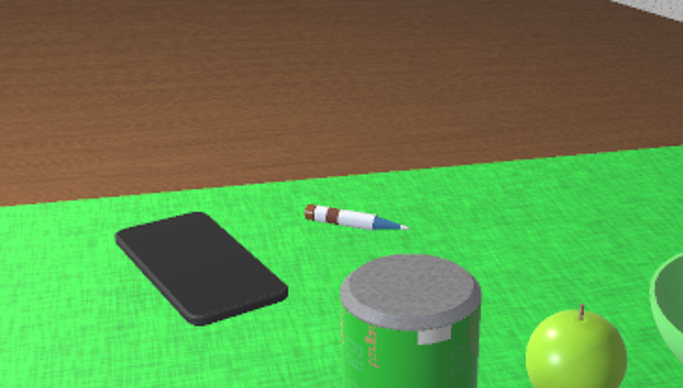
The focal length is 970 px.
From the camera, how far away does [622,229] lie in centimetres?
76.1

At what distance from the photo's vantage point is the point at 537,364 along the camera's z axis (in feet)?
1.762

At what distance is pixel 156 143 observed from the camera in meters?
2.547

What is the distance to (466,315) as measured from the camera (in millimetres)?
433

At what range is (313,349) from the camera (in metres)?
0.621

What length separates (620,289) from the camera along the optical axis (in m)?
0.676
